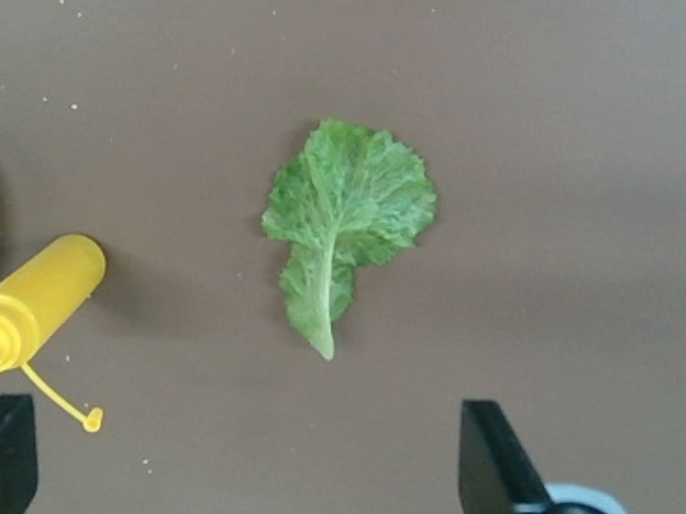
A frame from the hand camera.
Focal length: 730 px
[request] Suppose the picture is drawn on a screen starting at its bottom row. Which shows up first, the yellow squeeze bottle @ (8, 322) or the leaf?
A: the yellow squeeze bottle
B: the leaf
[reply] A: the yellow squeeze bottle
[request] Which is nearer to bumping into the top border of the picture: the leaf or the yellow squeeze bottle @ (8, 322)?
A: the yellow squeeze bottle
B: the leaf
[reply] B: the leaf
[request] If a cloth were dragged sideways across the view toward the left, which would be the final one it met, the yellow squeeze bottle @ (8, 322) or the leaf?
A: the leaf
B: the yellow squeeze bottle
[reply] B: the yellow squeeze bottle
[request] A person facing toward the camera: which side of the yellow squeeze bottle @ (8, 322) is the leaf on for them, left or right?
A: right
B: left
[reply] B: left
